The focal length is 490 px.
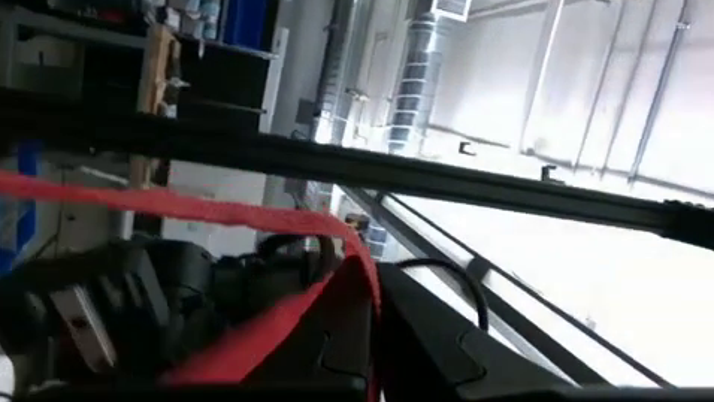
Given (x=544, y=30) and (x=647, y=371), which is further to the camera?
(x=544, y=30)

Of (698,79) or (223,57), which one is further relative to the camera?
(223,57)

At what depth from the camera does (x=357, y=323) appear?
0.072 metres

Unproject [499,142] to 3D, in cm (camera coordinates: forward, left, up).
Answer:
(330.2, -95.0, 39.2)

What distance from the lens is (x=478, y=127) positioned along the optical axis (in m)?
3.521

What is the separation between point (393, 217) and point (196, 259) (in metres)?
2.606

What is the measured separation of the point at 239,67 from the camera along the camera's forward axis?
419.6cm

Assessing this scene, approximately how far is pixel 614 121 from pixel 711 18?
1.871 feet

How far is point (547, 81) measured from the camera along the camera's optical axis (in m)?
2.946

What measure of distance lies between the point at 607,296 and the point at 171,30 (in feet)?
8.001

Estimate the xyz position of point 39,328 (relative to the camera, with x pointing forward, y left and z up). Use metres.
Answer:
(0.162, 0.112, -0.045)

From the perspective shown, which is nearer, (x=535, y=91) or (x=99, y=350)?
(x=99, y=350)

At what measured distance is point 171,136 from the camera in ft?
1.426

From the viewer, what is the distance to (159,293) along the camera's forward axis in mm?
188

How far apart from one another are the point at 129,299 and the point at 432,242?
2.271 m

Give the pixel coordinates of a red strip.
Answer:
(145, 201)

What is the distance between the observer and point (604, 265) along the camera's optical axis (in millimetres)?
2393

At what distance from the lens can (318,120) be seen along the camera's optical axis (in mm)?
4886
